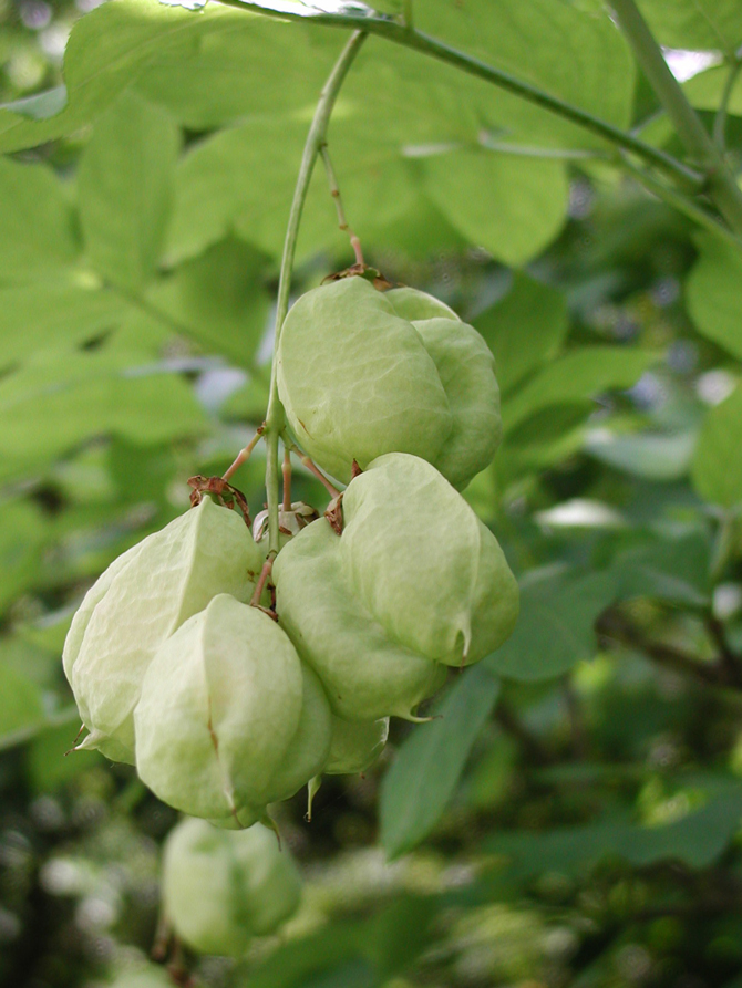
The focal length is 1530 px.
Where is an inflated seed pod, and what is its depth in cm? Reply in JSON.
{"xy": [394, 590], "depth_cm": 19.2}
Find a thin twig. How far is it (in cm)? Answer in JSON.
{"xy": [288, 264], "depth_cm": 21.7}
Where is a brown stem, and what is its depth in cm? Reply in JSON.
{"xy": [339, 205], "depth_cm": 22.7}
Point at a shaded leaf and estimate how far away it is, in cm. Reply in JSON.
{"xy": [126, 190], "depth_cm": 33.4}
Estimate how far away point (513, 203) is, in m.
0.36
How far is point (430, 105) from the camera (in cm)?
31.1
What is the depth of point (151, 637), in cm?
20.0
